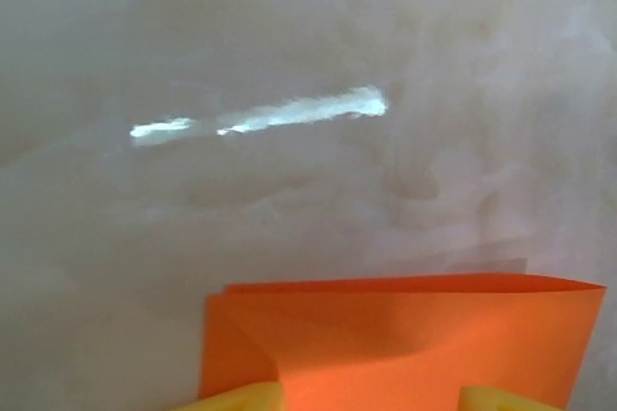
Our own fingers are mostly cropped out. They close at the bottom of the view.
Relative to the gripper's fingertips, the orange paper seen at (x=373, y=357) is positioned 0.000 metres right, 0.002 metres up and 0.012 metres forward.
